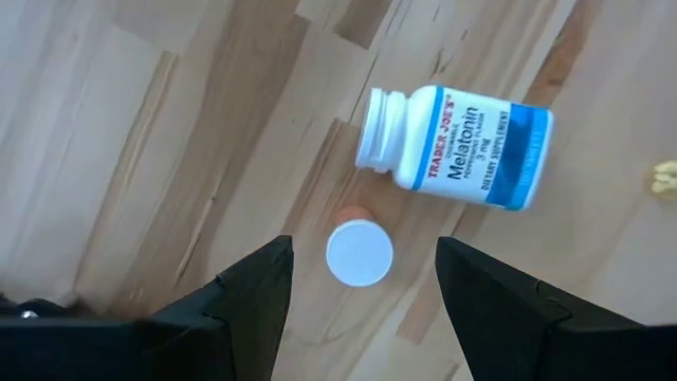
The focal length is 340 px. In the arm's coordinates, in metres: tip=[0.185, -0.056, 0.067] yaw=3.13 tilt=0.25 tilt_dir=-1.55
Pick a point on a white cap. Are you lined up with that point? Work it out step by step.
White cap: pixel (361, 243)
Going straight down, the gripper lands at: (365, 230)
Offset right in the picture: about -0.002 m
Offset up in the picture: about -0.006 m
Picture right, in the arm's axes = (cos(yaw), sin(yaw)) = (cos(3.13), sin(3.13)) = (-1.000, 0.012)
Picture up, in the arm's axes = (-sin(yaw), cos(yaw)) = (-0.012, -1.000)
Move = offset right * picture right + offset up * picture up = -0.002 * (-1.000, 0.012) + (-0.006) * (-0.012, -1.000) = (0.002, 0.006) m
Target = tip + move = (0.185, -0.056) + (0.002, 0.006) = (0.187, -0.050) m
Distance to move = sqrt(0.002^2 + 0.006^2) = 0.006 m
Lined up (within 0.02 m)? 0.006 < 0.02, so yes
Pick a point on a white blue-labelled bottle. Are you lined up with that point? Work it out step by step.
White blue-labelled bottle: pixel (459, 142)
Going straight down, the gripper lands at: (365, 230)
Offset right in the picture: about 0.042 m
Offset up in the picture: about 0.036 m
Picture right, in the arm's axes = (cos(yaw), sin(yaw)) = (cos(3.13), sin(3.13)) = (-1.000, 0.012)
Picture up, in the arm's axes = (-sin(yaw), cos(yaw)) = (-0.012, -1.000)
Move = offset right * picture right + offset up * picture up = 0.042 * (-1.000, 0.012) + 0.036 * (-0.012, -1.000) = (-0.042, -0.035) m
Target = tip + move = (0.185, -0.056) + (-0.042, -0.035) = (0.143, -0.091) m
Distance to move = sqrt((-0.042)^2 + (-0.035)^2) = 0.055 m
Lined up (within 0.02 m)? 0.055 >= 0.02, so no
